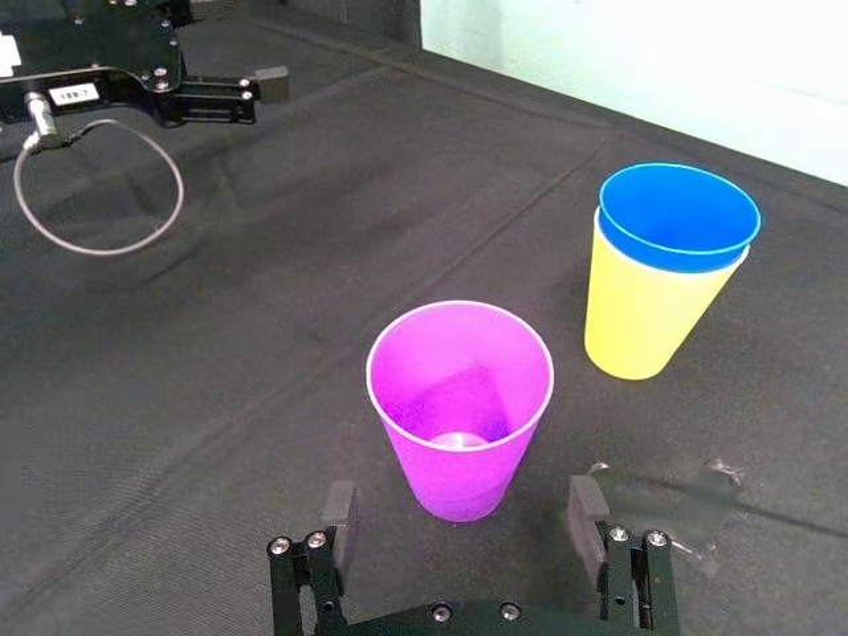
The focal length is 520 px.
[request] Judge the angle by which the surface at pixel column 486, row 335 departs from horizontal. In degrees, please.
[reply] 85
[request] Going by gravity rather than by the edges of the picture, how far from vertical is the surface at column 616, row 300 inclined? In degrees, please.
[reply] 8
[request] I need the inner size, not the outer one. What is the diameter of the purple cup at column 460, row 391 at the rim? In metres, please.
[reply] 0.06
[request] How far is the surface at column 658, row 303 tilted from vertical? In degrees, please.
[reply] 7
